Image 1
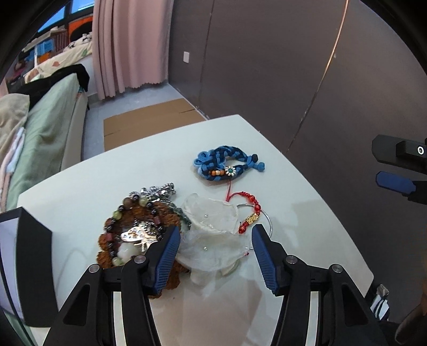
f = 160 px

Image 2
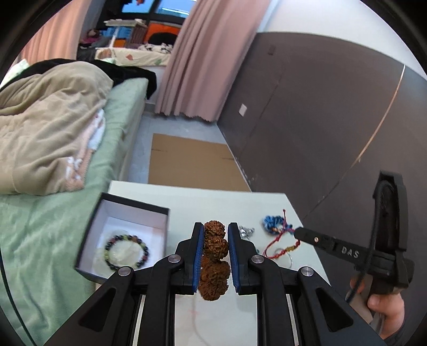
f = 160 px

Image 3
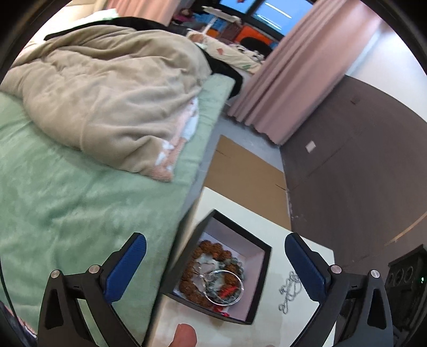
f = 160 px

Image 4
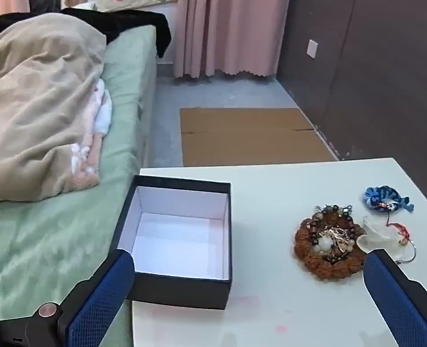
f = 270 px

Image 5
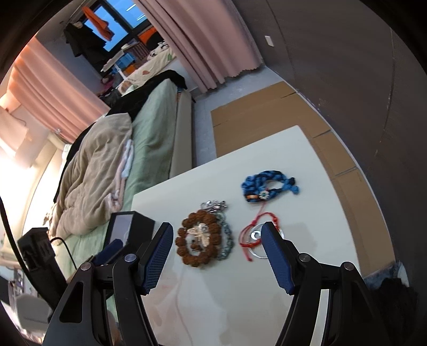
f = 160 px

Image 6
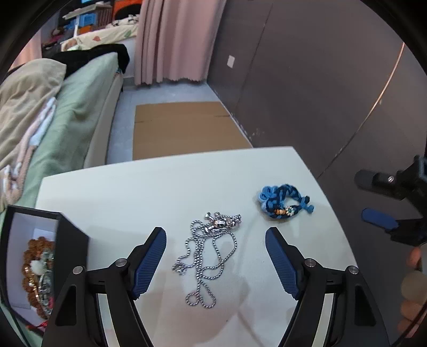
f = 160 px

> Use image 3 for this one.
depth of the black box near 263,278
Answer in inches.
7.3 inches.
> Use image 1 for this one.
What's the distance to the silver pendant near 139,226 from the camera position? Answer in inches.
5.2 inches.
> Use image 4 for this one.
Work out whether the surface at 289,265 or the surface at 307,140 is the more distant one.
The surface at 307,140.
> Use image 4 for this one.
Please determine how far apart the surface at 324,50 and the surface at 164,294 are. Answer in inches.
53.4 inches.
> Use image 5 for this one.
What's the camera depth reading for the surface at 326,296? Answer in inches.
5.1 inches.
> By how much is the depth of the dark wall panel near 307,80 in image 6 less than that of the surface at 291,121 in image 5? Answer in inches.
13.7 inches.
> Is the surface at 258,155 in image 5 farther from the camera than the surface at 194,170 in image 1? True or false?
True.
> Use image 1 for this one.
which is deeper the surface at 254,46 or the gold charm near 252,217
The surface at 254,46.
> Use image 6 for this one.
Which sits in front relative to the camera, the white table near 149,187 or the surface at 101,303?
The surface at 101,303.
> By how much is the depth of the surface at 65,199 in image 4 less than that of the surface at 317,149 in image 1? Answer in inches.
6.3 inches.
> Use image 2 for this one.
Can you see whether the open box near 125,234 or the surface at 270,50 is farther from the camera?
The surface at 270,50.
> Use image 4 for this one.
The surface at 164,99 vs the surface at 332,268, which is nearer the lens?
The surface at 332,268.
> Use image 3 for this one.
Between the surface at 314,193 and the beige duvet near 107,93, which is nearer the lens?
The beige duvet near 107,93.
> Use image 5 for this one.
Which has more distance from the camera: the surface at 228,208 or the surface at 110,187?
The surface at 110,187.
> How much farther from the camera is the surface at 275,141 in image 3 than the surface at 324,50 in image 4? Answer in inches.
16.7 inches.
